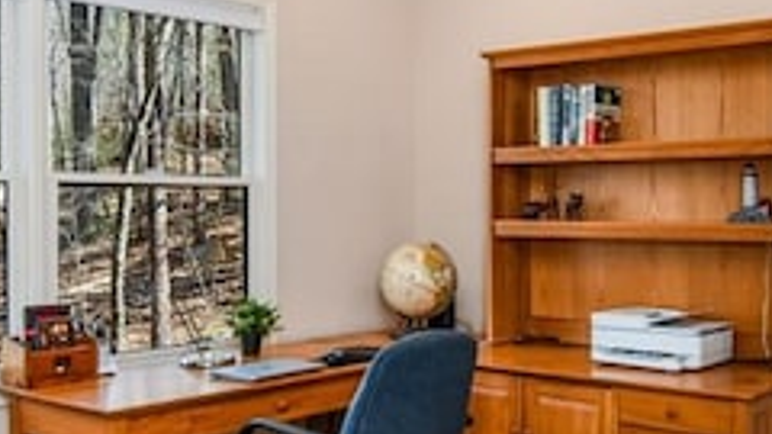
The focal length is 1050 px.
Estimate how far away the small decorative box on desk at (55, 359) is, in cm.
333.6
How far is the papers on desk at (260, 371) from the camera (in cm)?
352.9
